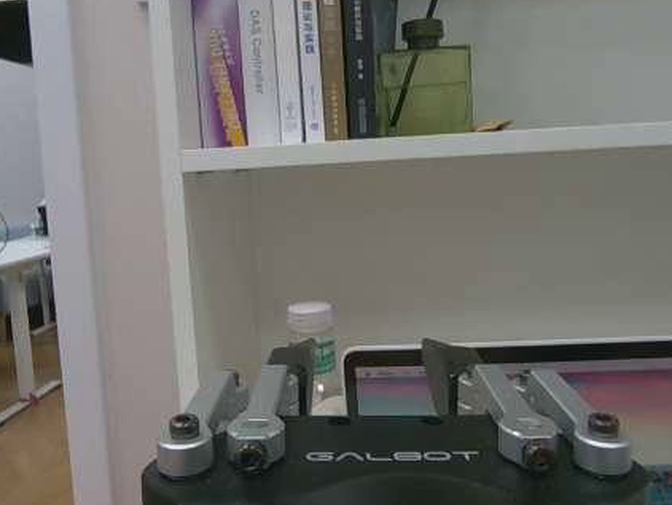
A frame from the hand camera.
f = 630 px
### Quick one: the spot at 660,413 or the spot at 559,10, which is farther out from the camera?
The spot at 559,10

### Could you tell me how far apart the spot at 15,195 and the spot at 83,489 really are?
About 193.6 in

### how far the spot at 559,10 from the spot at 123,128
About 21.2 in

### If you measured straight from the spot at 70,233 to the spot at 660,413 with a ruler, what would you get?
About 26.7 in

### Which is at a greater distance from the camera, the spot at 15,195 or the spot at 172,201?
The spot at 15,195

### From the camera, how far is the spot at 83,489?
About 32.8 in

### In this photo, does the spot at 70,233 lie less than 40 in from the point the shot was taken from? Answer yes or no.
Yes

